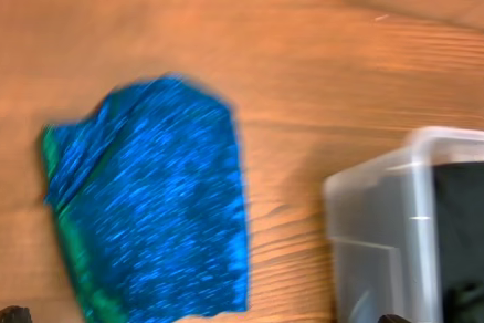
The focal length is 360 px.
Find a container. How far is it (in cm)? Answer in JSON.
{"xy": [382, 237], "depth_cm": 31.7}
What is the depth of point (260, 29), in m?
0.400
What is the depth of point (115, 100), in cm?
29.5
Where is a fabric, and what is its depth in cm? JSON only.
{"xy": [145, 198], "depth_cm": 27.7}
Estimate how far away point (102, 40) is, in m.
0.344
